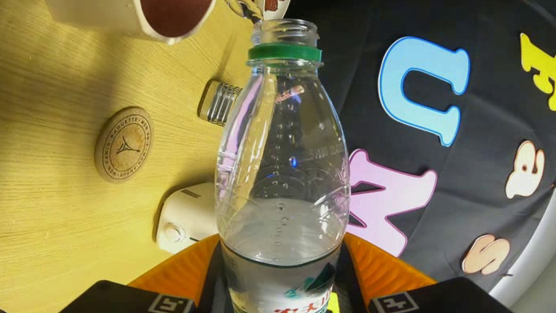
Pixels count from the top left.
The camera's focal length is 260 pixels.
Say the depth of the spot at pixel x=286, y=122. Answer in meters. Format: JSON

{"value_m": 0.09}

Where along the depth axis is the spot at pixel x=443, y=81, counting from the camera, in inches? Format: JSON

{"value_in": 25}

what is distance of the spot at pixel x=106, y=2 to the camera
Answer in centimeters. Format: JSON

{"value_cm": 6}

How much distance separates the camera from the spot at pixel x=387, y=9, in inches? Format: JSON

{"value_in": 24}

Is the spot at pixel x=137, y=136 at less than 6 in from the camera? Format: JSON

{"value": false}

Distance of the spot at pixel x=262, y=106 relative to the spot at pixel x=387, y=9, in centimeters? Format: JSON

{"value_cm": 79}

